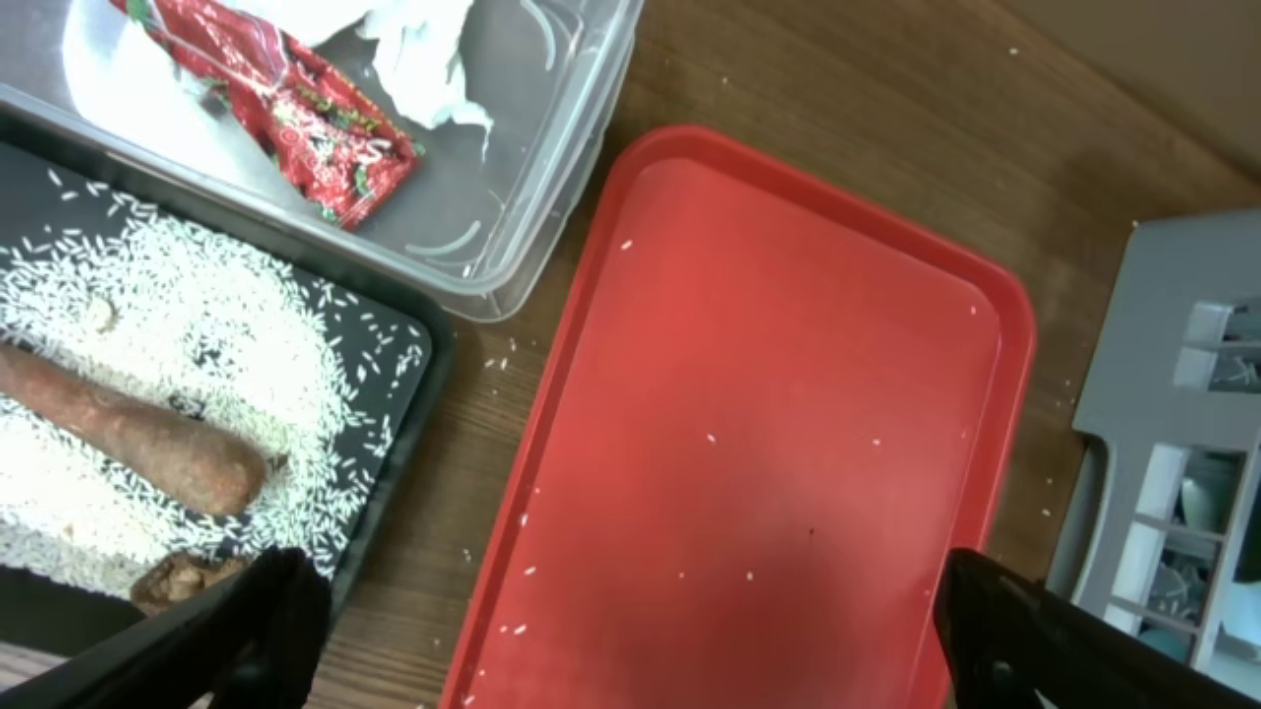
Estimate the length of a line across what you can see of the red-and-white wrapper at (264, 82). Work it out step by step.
True size ≈ 4.2 cm
Edges: (234, 115), (299, 46)
Size in pixels = √((299 − 234)² + (115 − 46)²) = 95 px
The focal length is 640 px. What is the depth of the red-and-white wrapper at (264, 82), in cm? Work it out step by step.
Distance = focal length × true size / size in pixels = 640 × 4.2 / 95 = 28.3 cm
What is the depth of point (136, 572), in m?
0.281
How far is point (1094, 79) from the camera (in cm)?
44.7
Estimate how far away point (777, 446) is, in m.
0.372
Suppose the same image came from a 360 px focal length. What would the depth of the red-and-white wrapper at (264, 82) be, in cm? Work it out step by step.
Distance = focal length × true size / size in pixels = 360 × 4.2 / 95 = 15.9 cm
